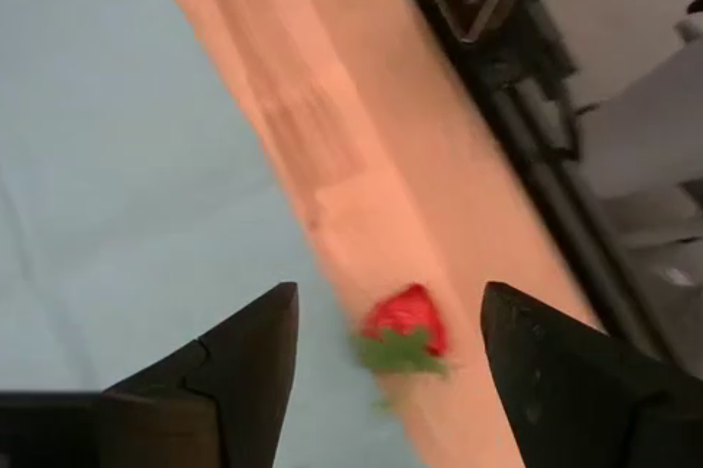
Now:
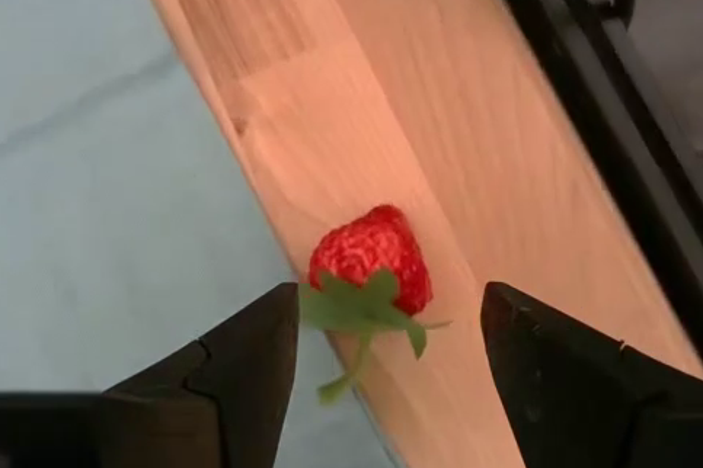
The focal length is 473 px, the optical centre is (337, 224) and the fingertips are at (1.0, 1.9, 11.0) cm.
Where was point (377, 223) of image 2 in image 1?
[411, 295]
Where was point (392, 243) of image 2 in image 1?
[422, 308]
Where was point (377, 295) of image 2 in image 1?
[413, 342]
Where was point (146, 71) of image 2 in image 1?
[250, 186]
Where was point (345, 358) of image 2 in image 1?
[386, 390]
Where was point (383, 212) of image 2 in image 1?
[415, 288]
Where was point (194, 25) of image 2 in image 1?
[283, 154]
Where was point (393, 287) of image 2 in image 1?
[425, 337]
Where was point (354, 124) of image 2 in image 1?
[393, 226]
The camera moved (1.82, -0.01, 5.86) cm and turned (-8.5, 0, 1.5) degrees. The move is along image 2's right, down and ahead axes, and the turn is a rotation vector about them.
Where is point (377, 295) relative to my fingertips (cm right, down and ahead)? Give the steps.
In image 1: (413, 342)
Lens distortion: small
With the camera's turn undone = (413, 342) rotated by (8.5, 0, -1.5) degrees = (413, 268)
Parallax in x = 413 − 377 = 36 px
Pixels from centre = 413 − 337 = 76 px
Depth = (focal length × move right − pixels from centre × move ahead) ÷ parallax = (473 × 1.82 − 76 × 5.86) ÷ 36 = (860.86 − 445.36) ÷ 36 = 415.5 ÷ 36 = 11.5 cm
Right of the camera = (x − centre x) × depth ÷ focal length = (377 − 337) × 11.5 ÷ 473 = 1.0 cm
Down from the camera = (y − centre y) × depth ÷ focal length = (295 − 224) × 11.5 ÷ 473 = 1.7 cm
Offset = (right, down, depth) − fingertips = (1.0, 1.7, 11.5) − (1.0, 1.9, 11.0) = (0.0, -0.2, 0.5) cm
Between the fingers? maybe
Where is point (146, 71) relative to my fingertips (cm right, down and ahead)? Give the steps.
In image 1: (250, 186)
Lens distortion: small
With the camera's turn undone = (250, 186) rotated by (8.5, 0, -1.5) degrees = (246, 116)
Parallax in x = 246 − 146 = 100 px
Pixels from centre = 246 − 337 = -91 px
Depth = (focal length × move right − pixels from centre × move ahead) ÷ parallax = (473 × 1.82 − (-91) × 5.86) ÷ 100 = (860.86 − (-533.26)) ÷ 100 = 1394.12 ÷ 100 = 13.9 cm
Right of the camera = (x − centre x) × depth ÷ focal length = (146 − 337) × 13.9 ÷ 473 = -5.6 cm
Down from the camera = (y − centre y) × depth ÷ focal length = (71 − 224) × 13.9 ÷ 473 = -4.5 cm
Offset = (right, down, depth) − fingertips = (-5.6, -4.5, 13.9) − (1.0, 1.9, 11.0) = (-6.6, -6.4, 2.9) cm
Between the fingers? no
